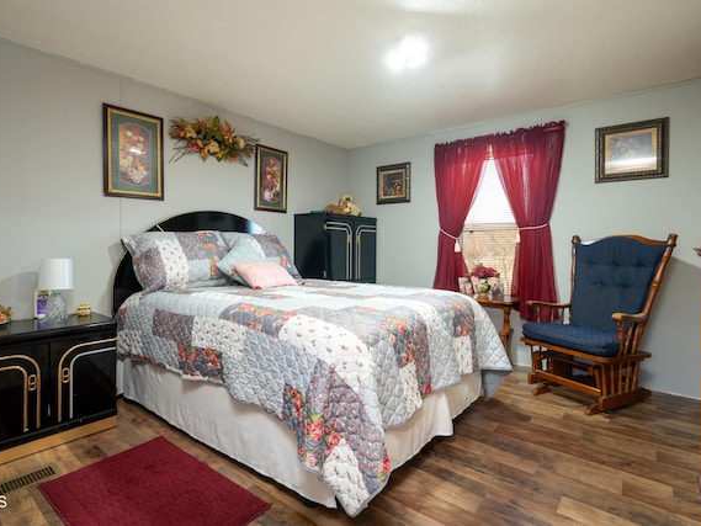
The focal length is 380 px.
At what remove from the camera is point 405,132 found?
4285 mm

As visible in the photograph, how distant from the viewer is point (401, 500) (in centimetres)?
170

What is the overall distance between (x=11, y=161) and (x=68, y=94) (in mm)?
602

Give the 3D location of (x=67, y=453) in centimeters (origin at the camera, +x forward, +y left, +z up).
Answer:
(201, 153, -103)

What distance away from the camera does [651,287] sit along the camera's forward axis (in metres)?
2.87

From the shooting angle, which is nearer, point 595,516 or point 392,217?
point 595,516

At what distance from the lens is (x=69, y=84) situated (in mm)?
2553

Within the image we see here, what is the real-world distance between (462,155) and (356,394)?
3.29 m

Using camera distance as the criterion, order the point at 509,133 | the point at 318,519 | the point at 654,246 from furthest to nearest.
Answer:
1. the point at 509,133
2. the point at 654,246
3. the point at 318,519

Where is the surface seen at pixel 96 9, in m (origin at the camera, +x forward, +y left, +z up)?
(2.02, 1.37, 1.37)

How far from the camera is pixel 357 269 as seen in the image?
439 centimetres

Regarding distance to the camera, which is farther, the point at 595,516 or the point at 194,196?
the point at 194,196

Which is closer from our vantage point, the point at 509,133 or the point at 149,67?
the point at 149,67

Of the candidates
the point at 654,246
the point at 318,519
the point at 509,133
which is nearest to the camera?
the point at 318,519

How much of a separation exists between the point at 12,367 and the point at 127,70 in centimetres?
211

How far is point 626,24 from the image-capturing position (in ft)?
7.29

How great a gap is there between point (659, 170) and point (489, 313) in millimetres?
1835

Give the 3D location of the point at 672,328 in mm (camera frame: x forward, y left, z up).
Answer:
(3111, -2521, -514)

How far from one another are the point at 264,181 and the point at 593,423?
3.39 m

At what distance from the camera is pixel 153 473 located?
6.05ft

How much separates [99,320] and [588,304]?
3561mm

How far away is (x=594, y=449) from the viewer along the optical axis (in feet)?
7.22

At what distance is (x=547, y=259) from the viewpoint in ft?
11.9
